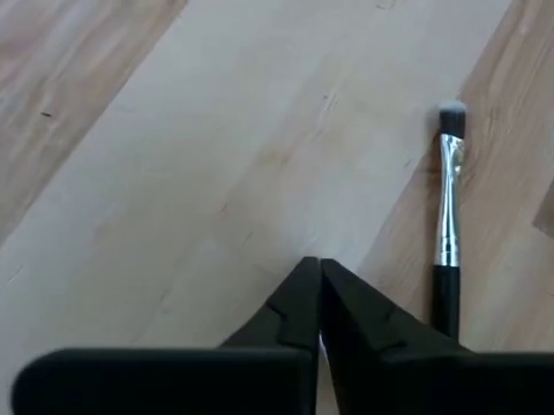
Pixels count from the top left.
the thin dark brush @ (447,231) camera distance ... 4.6 inches
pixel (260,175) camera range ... 4.4 inches
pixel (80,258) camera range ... 4.1 inches
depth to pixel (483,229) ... 4.7 inches
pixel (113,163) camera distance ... 4.2 inches
